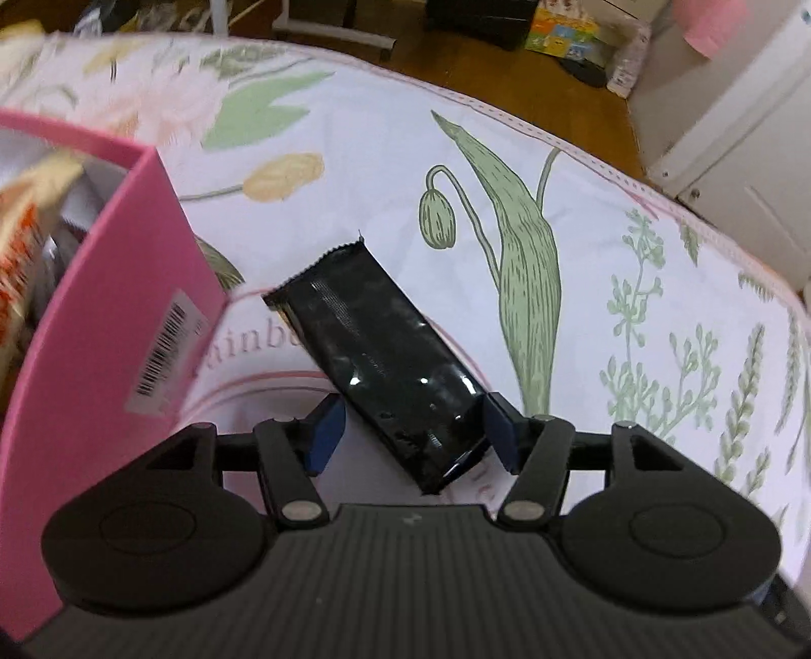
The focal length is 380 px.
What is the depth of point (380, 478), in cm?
15.6
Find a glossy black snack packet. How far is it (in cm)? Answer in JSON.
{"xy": [359, 326], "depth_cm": 16.5}
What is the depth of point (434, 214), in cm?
20.7
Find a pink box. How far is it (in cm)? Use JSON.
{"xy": [102, 289], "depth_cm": 7.4}
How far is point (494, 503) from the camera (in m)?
0.159
